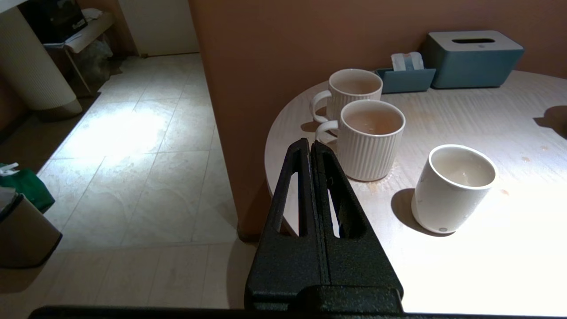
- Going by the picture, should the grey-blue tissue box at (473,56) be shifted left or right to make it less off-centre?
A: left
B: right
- A
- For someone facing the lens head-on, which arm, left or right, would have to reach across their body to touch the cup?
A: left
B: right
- B
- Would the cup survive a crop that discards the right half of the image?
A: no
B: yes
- A
